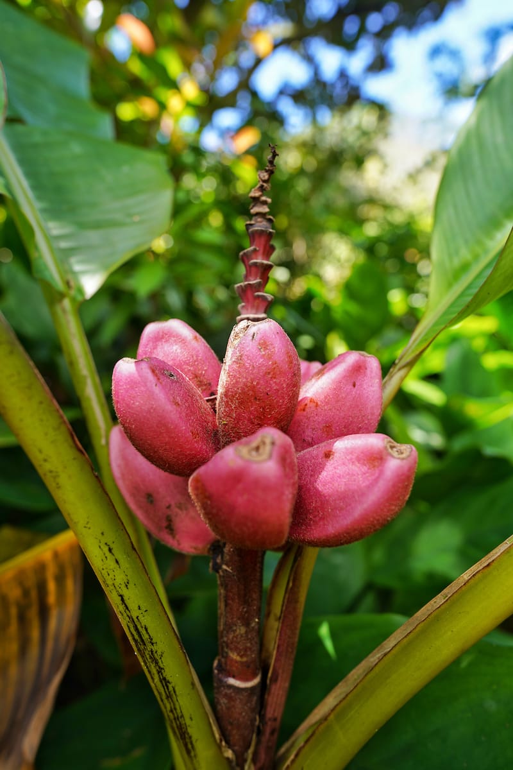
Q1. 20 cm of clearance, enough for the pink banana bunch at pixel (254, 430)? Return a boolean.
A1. true

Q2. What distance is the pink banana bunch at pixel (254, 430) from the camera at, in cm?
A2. 40.1 cm

